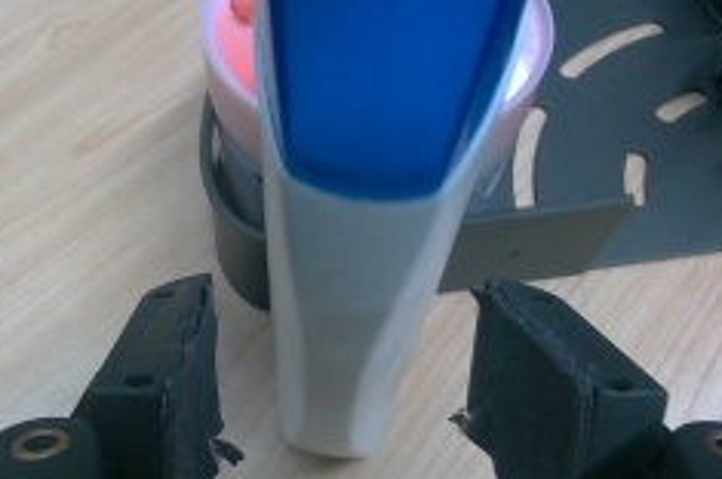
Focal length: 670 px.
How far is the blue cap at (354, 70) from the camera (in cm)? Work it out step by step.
True span: about 2.4 cm
Endpoints: (274, 70), (502, 70)
Apparent span = 502 - 274 = 228 px
Depth = focal length * true span / apparent span = 670 * 2.4 / 228 = 7.1 cm
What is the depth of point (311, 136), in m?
0.08
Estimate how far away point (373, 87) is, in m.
0.07
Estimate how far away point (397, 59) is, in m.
0.07
